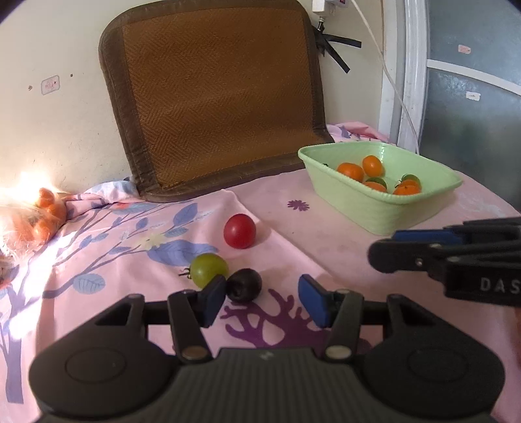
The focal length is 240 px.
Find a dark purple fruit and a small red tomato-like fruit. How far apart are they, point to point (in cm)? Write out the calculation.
Dark purple fruit: pixel (245, 284), depth: about 15.1 cm
Small red tomato-like fruit: pixel (239, 228), depth: about 20.3 cm
Offset across the image: about 3.6 cm
Depth offset = 20.3 - 15.1 = 5.2 cm
Total distance = sqrt(offset across the image^2 + depth offset^2) = sqrt(3.6^2 + 5.2^2) = 6.3 cm
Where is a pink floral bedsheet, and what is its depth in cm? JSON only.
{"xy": [118, 246], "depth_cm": 22.1}
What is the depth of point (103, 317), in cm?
6.9
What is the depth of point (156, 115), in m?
0.32
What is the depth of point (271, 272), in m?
0.19
